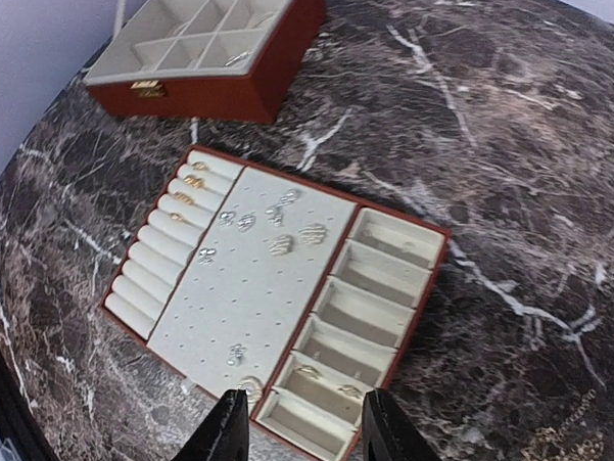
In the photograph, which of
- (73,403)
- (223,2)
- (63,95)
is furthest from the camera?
(63,95)

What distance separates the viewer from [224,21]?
1.049 ft

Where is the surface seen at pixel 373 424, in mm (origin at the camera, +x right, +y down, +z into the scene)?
(17, 50, 80)

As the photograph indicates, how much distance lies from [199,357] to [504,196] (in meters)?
0.231

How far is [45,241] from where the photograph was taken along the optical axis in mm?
317

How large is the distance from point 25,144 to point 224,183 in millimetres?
435

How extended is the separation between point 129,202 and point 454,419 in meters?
0.317

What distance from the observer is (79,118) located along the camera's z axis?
15.39 inches

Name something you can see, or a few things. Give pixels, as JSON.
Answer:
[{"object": "thin chain", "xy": [559, 447]}]

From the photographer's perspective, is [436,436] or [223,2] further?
[223,2]

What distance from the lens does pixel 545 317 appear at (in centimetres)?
18.3

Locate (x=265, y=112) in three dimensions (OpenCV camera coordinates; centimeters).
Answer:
(-3.5, -9.7, 27.8)

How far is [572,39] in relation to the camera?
0.837ft

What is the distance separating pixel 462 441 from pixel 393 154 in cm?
20.2

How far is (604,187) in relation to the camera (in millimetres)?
200

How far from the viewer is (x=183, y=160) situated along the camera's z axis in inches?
10.77

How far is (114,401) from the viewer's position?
229 mm

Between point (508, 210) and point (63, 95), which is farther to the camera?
point (63, 95)
